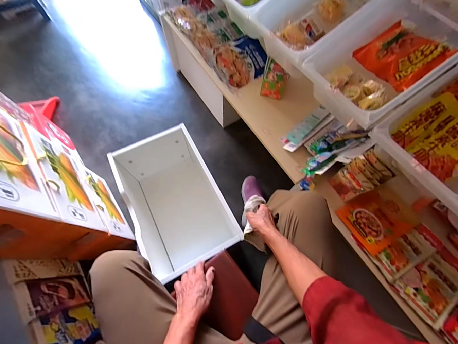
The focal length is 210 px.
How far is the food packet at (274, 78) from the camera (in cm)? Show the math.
Endpoints: (274, 59), (263, 96)
Physical size ≈ 13.2 cm
Size in the image = √((274 − 263)² + (96 − 59)²) = 39 px
Depth = focal length × physical size / size in the image = 210 × 13.2 / 39 = 71.1 cm
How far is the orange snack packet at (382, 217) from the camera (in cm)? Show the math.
Endpoints: (353, 235), (400, 198)
Physical size ≈ 17.7 cm
Size in the image = √((400 − 353)² + (235 − 198)²) = 60 px
Depth = focal length × physical size / size in the image = 210 × 17.7 / 60 = 62.0 cm
